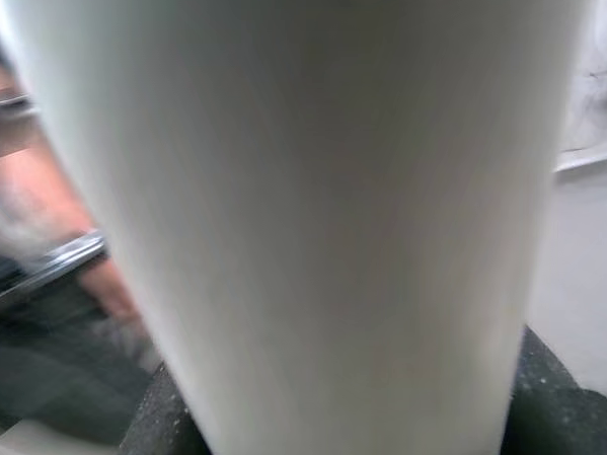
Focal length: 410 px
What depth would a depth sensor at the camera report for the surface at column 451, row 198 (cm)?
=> 5.4 cm
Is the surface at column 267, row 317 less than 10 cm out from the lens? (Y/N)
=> Y
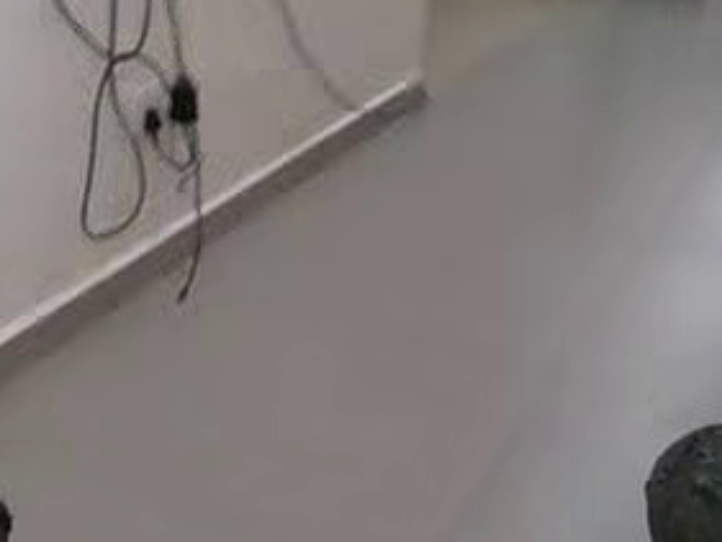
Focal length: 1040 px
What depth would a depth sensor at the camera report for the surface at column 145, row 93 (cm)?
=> 149.9 cm
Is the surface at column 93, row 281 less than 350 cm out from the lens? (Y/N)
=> Y
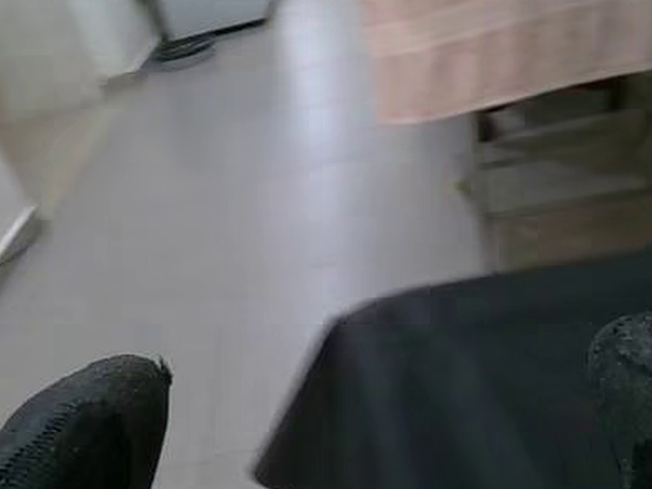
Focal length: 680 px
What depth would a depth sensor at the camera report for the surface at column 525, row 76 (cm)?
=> 80.8 cm
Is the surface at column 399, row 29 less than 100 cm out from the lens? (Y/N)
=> Y
